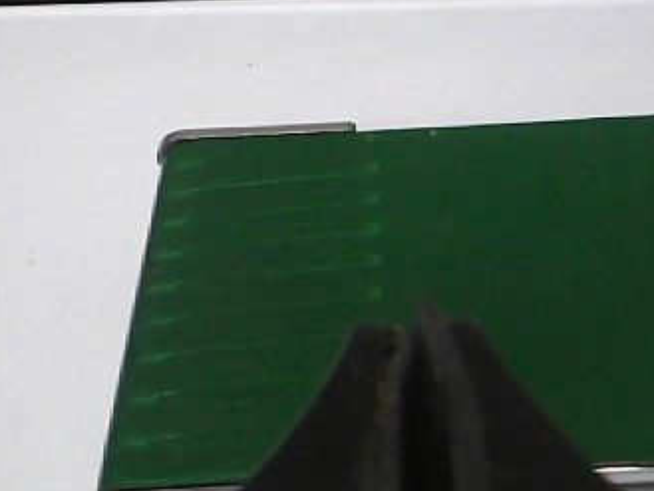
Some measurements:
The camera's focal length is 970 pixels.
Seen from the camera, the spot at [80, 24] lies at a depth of 57 cm.
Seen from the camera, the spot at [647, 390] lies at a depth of 31 cm.
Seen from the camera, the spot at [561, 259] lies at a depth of 34 cm.
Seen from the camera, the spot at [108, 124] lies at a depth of 51 cm.
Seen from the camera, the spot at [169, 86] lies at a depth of 53 cm.
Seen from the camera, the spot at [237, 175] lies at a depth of 38 cm.
